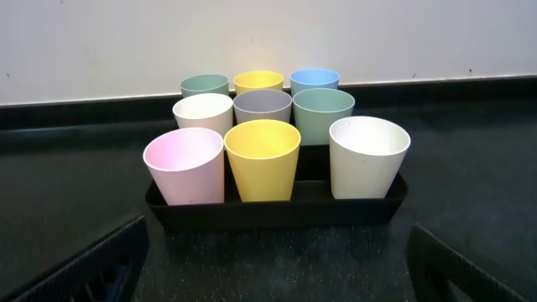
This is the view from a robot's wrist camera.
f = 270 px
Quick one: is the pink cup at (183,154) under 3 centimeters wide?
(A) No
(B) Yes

(A)

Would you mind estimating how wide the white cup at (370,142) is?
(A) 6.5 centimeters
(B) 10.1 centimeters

(A)

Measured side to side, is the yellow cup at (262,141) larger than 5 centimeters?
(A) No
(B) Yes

(B)

